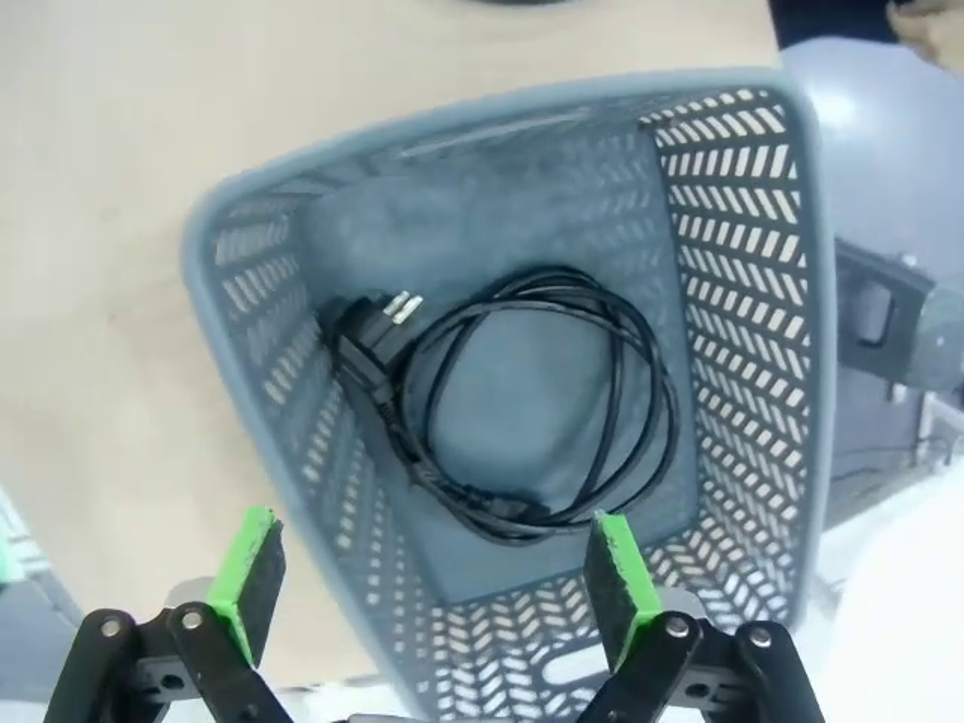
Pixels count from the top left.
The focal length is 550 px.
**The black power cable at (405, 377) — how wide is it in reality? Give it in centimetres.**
~15.3 cm

